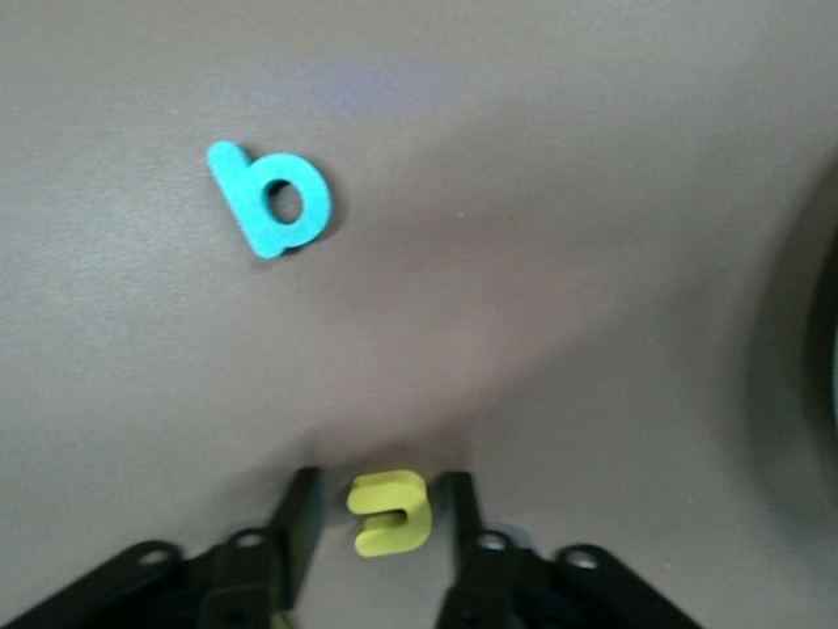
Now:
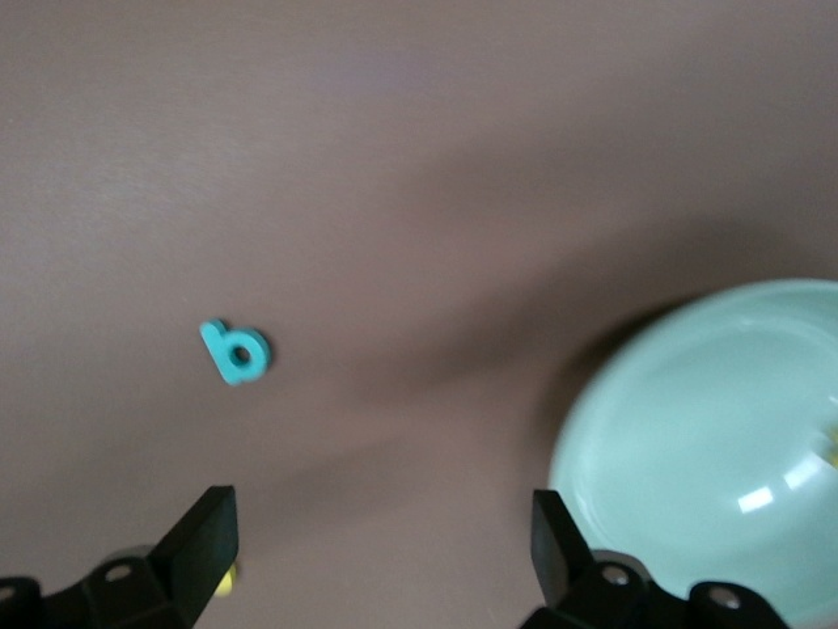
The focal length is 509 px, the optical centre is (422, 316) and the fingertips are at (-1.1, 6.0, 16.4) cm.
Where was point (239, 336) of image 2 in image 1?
[278, 163]
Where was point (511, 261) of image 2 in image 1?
out of view
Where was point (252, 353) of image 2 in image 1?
[303, 193]
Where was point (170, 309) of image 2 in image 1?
[150, 131]
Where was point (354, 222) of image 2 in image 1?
out of view
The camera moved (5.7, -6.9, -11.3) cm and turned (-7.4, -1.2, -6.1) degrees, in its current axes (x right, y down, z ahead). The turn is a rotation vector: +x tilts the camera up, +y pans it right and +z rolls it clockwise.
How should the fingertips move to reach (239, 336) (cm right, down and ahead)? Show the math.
In image 1: (278, 163)
Lens distortion: small
Corrected for the turn = (278, 163) rotated by (7.4, 1.2, 6.1) degrees = (304, 74)
Shift in y = 74 - 336 = -262 px
Pixels from centre = 74 - 316 = -242 px
Depth = (focal length · move down - pixels from centre · move ahead) / shift = (509 · (-6.9) - (-242) · (-11.3)) / (-262) = (-3512.1 - 2734.6) / (-262) = -6246.7 / (-262) = 23.8 cm
Right of the camera = (x - centre x) · depth / focal length = (239 - 422) · 23.8 / 509 = -8.6 cm
Down from the camera = (y - centre y) · depth / focal length = (336 - 316) · 23.8 / 509 = 0.9 cm
Offset = (right, down, depth) - fingertips = (-8.6, 0.9, 23.8) - (-1.1, 6.0, 16.4) = (-7.5, -5.1, 7.4) cm
Between the fingers? no
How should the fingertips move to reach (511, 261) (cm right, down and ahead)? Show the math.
In image 1: out of view, so can't triangulate
Estimated depth ≈ 23.5 cm
Right of the camera = (x - centre x) · depth / focal length = (511 - 422) · 23.5 / 509 = 4.1 cm
Down from the camera = (y - centre y) · depth / focal length = (261 - 316) · 23.5 / 509 = -2.5 cm
Offset = (right, down, depth) - fingertips = (4.1, -2.5, 23.5) - (-1.1, 6.0, 16.4) = (5.2, -8.5, 7.1) cm
Between the fingers? no
